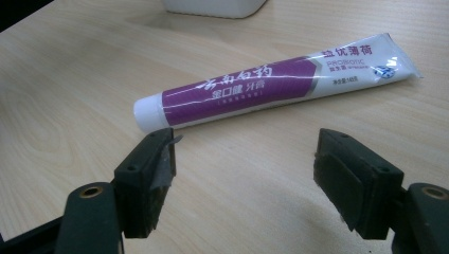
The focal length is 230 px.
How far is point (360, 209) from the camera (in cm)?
7.1
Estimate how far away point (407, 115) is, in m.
0.15
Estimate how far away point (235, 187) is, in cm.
14.7
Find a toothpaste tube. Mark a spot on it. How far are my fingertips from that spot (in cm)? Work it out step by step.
Where the fingertips would meet: at (242, 140), depth ≈ 11.2 cm
Toothpaste tube: at (365, 64), depth ≈ 16.0 cm
Forward = object depth − fingertip depth = 16.0 − 11.2 = 4.8 cm
Right of the fingertips ≈ 9.0 cm
Down from the fingertips ≈ -5.0 cm
Straight-line distance = √(forward² + right² + down²) = √(4.8² + 9.0² + (-5.0)²) = 11.4 cm
